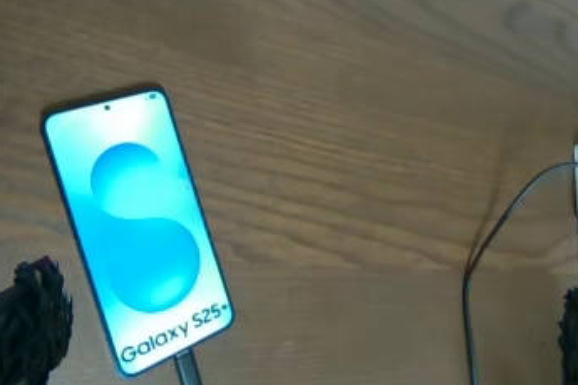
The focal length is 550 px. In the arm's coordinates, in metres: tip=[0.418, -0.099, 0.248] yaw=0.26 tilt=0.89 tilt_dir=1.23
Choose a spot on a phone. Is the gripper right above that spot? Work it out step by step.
Phone: at (119, 164)
Going straight down, the gripper lands at: (49, 269)
Error right in the image ≈ 0.030 m
Error up in the image ≈ 0.059 m
Image right, in the arm's axes = (cos(yaw), sin(yaw)) = (cos(0.26), sin(0.26)) = (0.966, 0.257)
Image up, in the arm's axes = (-sin(yaw), cos(yaw)) = (-0.257, 0.966)
Move = error right × image right + error up × image up = 0.030 × (0.966, 0.257) + 0.059 × (-0.257, 0.966) = (0.014, 0.065) m
New position = tip + move = (0.418, -0.099) + (0.014, 0.065) = (0.432, -0.034) m
Distance to move = √(0.014² + 0.065²) = 0.066 m
Lined up (within 0.02 m)? 0.066 ≥ 0.02, so no
